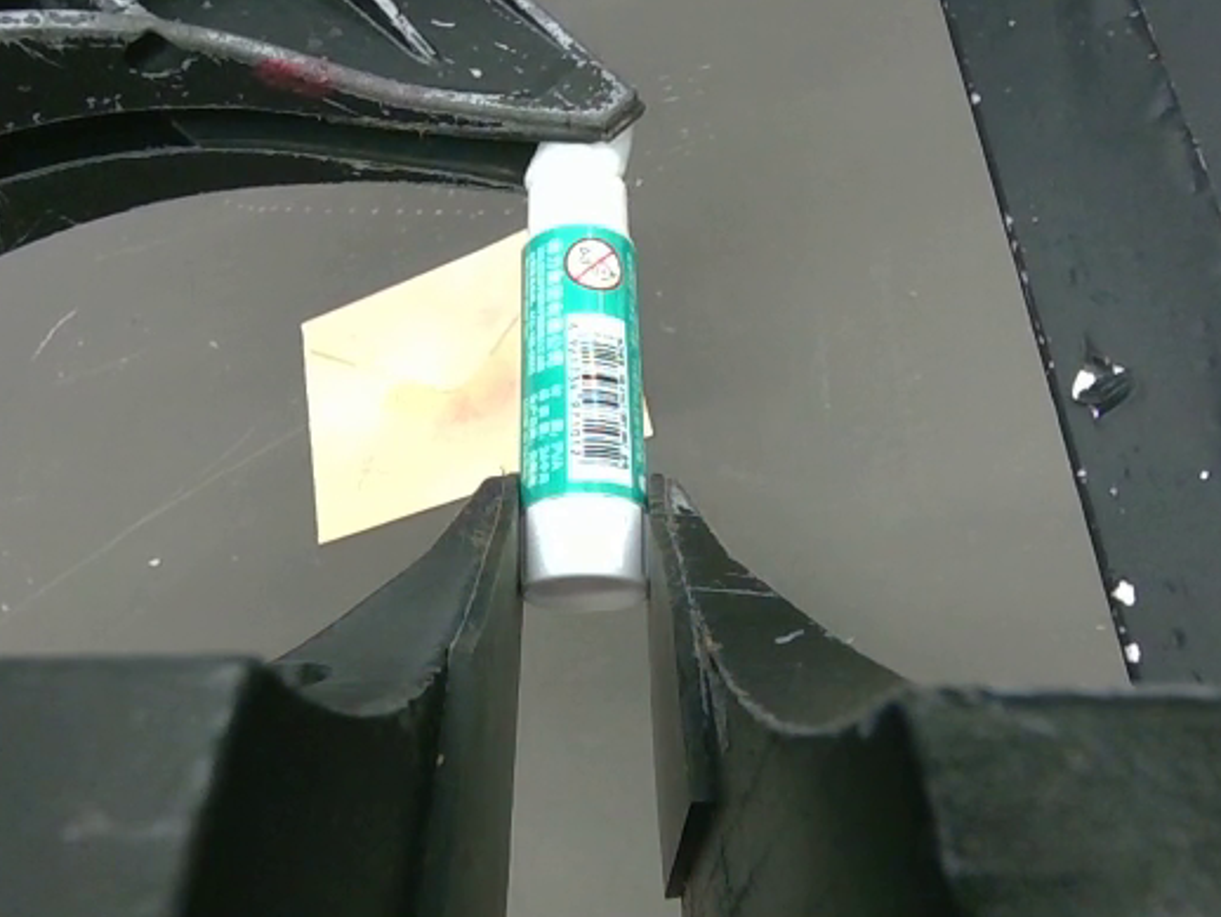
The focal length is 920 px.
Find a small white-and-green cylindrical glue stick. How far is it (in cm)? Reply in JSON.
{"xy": [581, 342], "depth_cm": 14.2}
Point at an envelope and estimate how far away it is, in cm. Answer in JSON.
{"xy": [413, 366], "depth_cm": 41.5}
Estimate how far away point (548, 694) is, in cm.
34.3
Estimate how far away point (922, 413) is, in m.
0.32
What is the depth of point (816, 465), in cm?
32.9
